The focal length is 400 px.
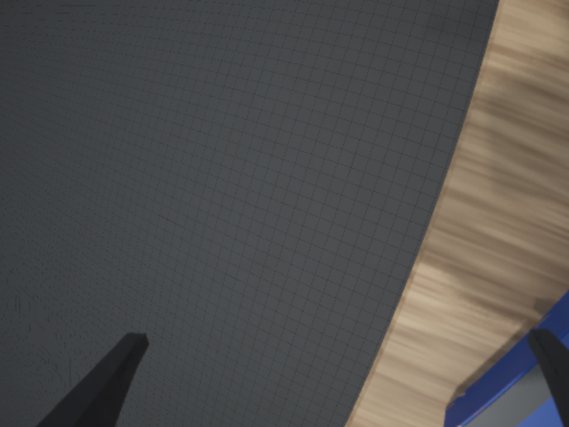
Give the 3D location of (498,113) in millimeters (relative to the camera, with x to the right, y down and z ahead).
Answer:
(73, -35, 121)

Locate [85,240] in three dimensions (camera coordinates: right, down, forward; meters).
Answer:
(-0.684, 0.089, 1.261)

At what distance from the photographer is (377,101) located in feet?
2.715

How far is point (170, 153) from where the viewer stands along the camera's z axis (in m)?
1.073

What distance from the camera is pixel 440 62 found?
0.763 metres

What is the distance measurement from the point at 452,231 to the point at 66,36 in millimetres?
1626

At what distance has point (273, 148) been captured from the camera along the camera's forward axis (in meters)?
0.938

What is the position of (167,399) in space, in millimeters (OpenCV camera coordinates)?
(-386, 588, 1154)

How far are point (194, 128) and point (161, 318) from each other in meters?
0.557

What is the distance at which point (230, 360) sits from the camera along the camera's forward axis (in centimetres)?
103.2

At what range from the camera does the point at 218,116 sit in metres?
1.000

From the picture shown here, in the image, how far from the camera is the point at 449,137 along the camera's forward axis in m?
0.767

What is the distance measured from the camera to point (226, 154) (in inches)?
39.12

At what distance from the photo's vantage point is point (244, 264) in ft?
3.249
